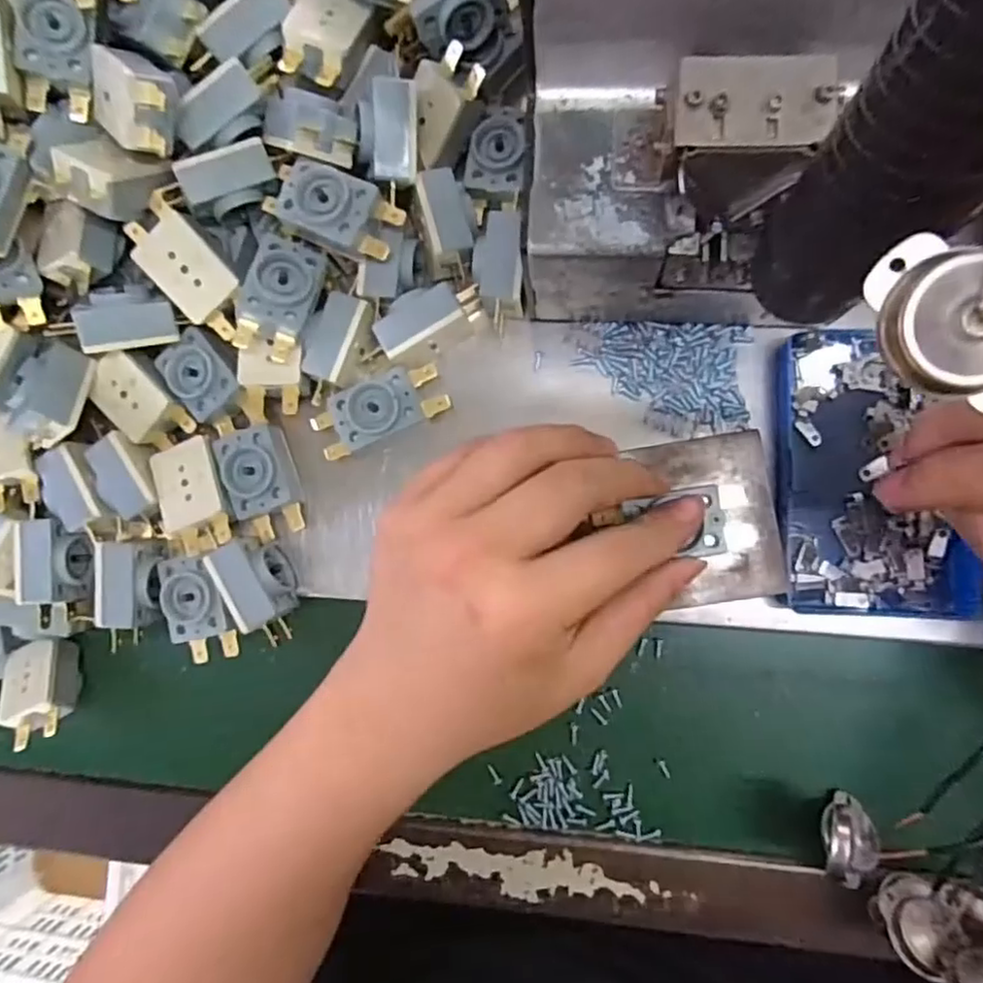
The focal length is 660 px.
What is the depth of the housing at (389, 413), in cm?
28.2
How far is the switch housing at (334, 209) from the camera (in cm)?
26.3
